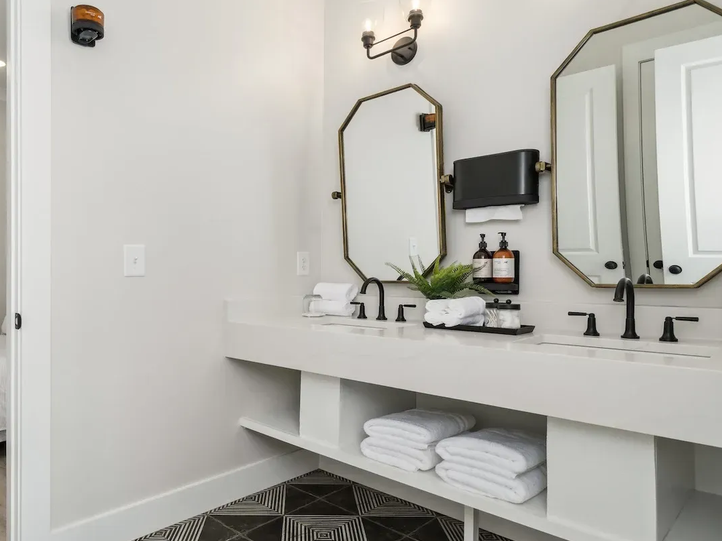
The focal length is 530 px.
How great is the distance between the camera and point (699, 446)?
5.64ft

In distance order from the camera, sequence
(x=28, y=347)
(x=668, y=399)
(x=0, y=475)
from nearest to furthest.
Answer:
(x=668, y=399) < (x=28, y=347) < (x=0, y=475)

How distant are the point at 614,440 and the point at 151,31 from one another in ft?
6.64

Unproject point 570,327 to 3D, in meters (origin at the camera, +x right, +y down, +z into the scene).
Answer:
(0.72, 0.20, 1.94)

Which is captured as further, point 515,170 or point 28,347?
point 515,170

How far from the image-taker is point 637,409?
1.28 m

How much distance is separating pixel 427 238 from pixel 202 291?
97 centimetres

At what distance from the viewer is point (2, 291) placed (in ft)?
14.8

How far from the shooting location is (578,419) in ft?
4.50

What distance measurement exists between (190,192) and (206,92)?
43cm

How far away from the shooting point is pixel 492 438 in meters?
1.74

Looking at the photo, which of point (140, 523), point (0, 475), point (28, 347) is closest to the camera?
point (28, 347)

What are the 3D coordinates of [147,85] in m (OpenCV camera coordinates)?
(-0.81, -0.70, 1.95)

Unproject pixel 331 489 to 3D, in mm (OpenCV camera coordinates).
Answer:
(-146, 1012, 2437)

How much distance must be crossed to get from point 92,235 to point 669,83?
75.7 inches

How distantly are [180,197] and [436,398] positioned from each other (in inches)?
54.3

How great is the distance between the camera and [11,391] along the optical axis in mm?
1586

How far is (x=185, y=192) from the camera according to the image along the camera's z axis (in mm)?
2079

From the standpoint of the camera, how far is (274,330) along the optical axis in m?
2.06

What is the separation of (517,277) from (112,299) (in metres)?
1.49

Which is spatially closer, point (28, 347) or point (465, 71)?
point (28, 347)

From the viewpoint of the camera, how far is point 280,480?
8.13 ft

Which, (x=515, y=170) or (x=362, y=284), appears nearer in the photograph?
(x=515, y=170)
